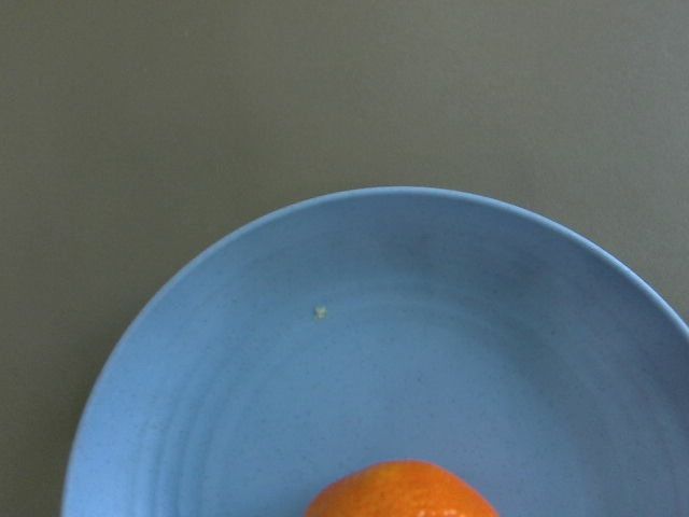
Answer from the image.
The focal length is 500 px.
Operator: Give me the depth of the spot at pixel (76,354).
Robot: Approximately 20.9 centimetres.
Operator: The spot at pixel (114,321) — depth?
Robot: Approximately 20.9 centimetres.
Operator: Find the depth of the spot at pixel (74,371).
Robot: Approximately 20.8 centimetres.
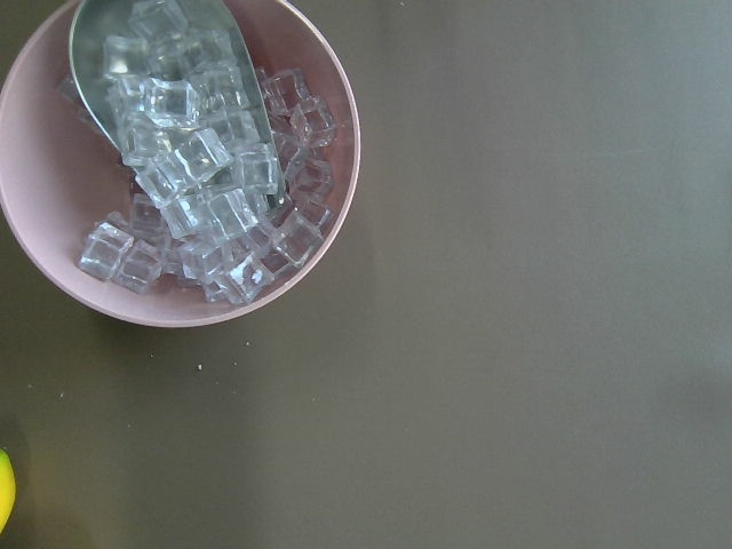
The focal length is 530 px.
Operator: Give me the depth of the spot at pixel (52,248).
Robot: Approximately 29.8 centimetres.
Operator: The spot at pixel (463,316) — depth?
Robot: Approximately 38.4 centimetres.
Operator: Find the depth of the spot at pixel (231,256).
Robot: Approximately 30.2 centimetres.
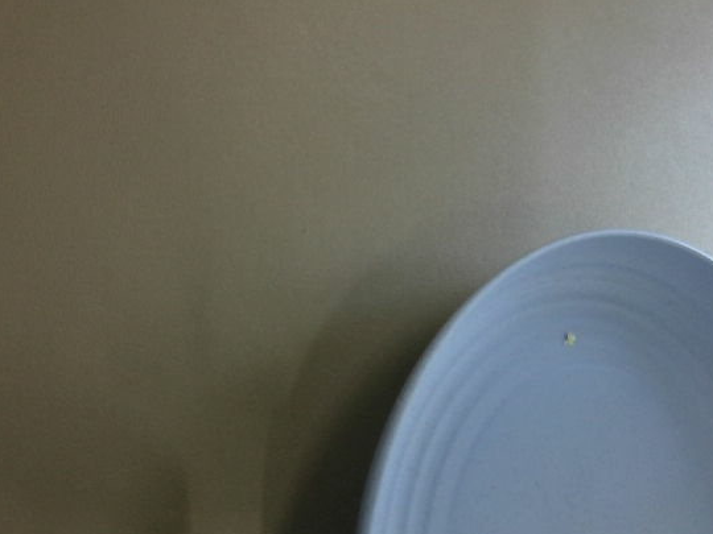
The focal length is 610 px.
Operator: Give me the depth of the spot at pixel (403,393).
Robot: Approximately 19.1 centimetres.
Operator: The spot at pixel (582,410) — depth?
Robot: Approximately 23.1 centimetres.
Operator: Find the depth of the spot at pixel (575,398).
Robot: Approximately 23.0 centimetres.
